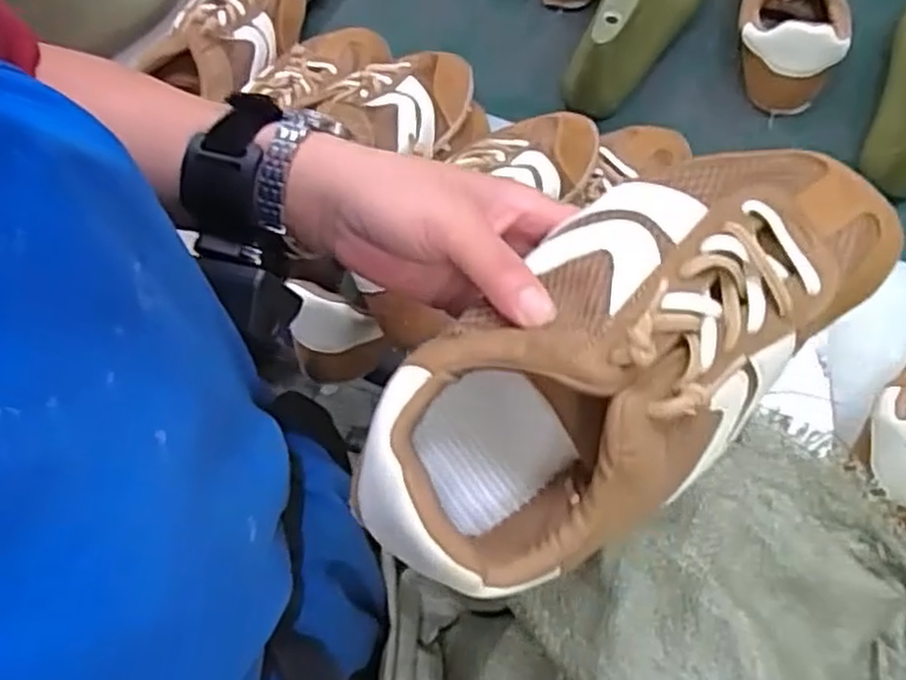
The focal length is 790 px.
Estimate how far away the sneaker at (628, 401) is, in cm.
30.9
